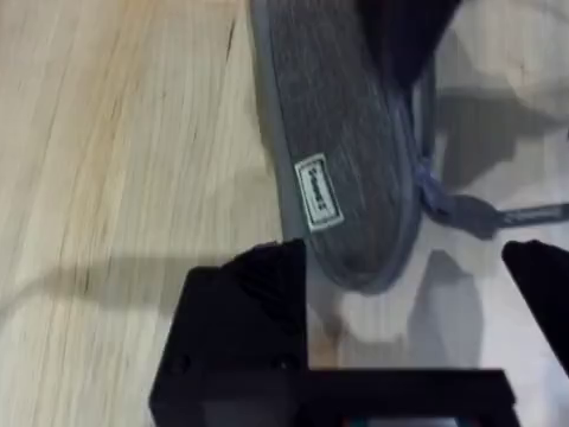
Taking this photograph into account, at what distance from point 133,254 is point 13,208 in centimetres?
6.8

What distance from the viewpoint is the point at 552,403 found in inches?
10.31

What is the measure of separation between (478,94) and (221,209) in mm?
197

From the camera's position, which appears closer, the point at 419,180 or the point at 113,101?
the point at 419,180

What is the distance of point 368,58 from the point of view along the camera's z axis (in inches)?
7.44

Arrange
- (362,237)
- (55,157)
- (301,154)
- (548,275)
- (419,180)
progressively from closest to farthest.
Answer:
(548,275), (419,180), (362,237), (301,154), (55,157)

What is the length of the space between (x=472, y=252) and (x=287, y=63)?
0.544ft

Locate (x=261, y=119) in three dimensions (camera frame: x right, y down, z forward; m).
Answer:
(-0.014, -0.059, 0.274)

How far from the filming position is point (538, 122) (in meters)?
0.301

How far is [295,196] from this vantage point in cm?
25.6

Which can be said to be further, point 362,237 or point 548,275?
point 362,237

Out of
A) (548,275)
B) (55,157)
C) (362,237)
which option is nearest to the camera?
(548,275)

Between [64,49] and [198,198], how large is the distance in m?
0.121

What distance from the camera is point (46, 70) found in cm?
26.3

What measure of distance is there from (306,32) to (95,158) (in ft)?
0.457

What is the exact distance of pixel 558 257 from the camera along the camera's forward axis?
145 mm

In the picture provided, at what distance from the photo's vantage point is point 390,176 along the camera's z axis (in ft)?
0.609

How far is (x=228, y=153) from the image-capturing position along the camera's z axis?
26.7 cm

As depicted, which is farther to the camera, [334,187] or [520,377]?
[520,377]

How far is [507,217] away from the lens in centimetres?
28.3

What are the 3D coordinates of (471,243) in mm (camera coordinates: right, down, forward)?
(122, 20, 276)

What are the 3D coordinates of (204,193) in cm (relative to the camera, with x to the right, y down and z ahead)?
(-4.7, -1.2, 26.0)

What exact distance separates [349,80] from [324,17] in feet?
0.119
